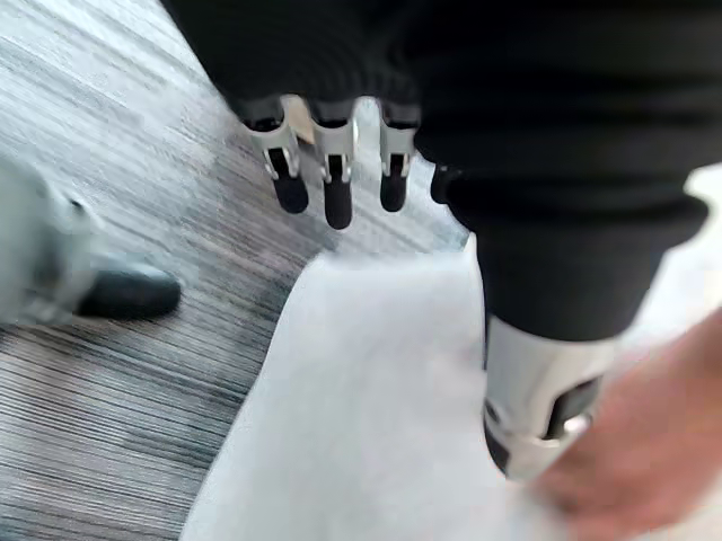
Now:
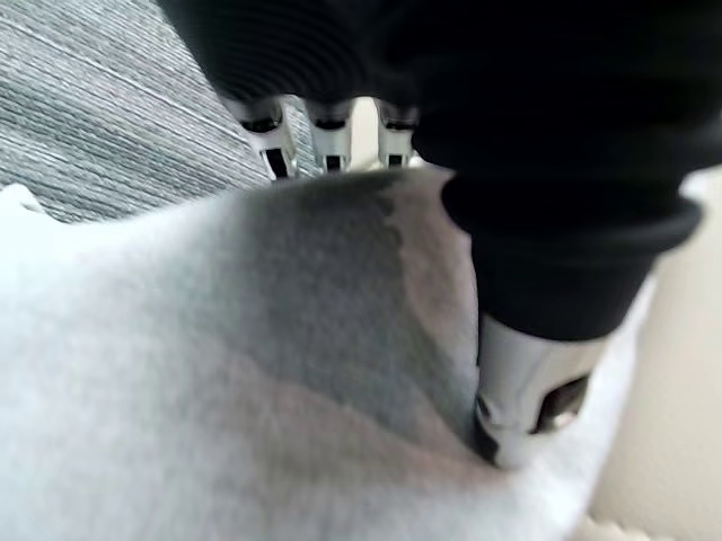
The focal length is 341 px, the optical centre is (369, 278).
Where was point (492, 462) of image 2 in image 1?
on the gripper
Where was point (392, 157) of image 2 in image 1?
on the gripper
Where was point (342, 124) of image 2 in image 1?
on the gripper
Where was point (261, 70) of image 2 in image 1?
on the gripper
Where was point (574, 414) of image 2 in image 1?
on the gripper
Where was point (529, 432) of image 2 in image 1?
on the gripper
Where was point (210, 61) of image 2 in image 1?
on the gripper
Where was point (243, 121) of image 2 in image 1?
on the gripper
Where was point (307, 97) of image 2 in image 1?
on the gripper
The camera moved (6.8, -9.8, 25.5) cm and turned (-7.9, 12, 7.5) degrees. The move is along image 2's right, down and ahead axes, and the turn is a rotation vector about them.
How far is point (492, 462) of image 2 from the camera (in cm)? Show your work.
In image 1: it moves with the camera, so can't triangulate
Depth ≈ 10.1 cm
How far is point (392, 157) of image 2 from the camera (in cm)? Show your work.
In image 1: it moves with the camera, so can't triangulate
Depth ≈ 15.2 cm
